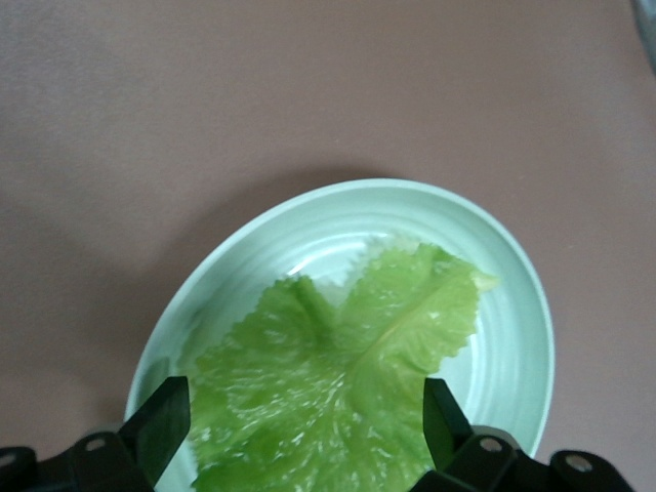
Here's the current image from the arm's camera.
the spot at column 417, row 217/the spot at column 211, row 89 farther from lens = The spot at column 417, row 217
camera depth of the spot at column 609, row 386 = 26 cm
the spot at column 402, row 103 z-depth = 18 cm
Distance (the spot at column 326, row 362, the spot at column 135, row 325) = 8 cm
